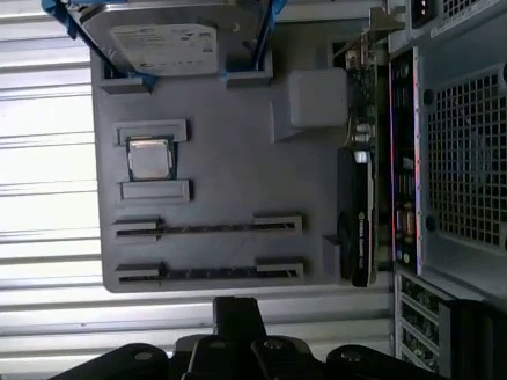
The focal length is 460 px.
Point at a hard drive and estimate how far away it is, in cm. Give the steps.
Location: (198, 20)
Edge pixels: (60, 21), (274, 16)
Span in pixels = sqrt((274 - 60)^2 + (21 - 16)^2) = 214 px
Real span: about 11.0 cm
Distance from the camera = focal length * real span / span in pixels = 460 * 11.0 / 214 = 23.6 cm
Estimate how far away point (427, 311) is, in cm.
30.5
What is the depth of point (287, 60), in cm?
35.9
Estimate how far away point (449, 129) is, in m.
0.27
